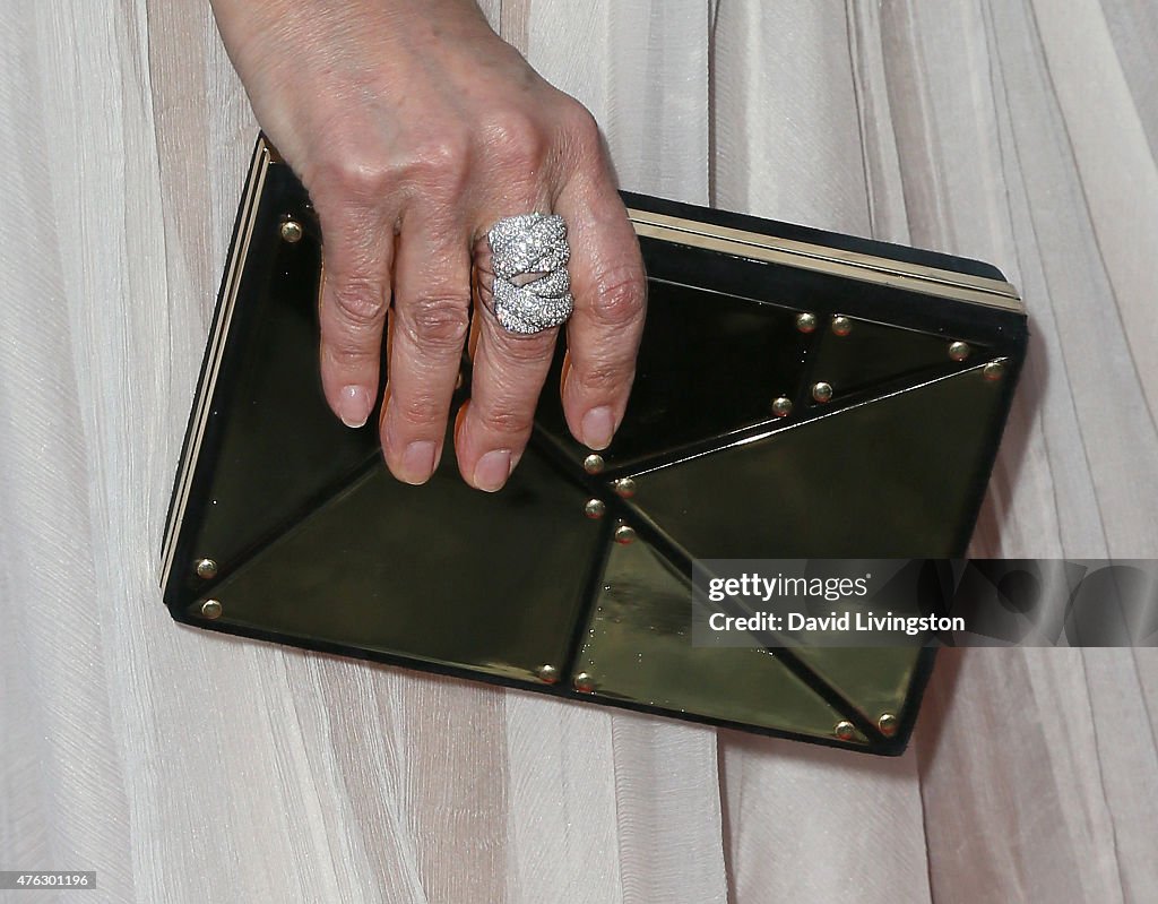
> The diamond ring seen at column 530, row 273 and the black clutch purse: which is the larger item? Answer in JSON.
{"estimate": "black clutch purse"}
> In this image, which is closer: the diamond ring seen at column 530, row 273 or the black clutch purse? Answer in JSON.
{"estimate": "diamond ring"}
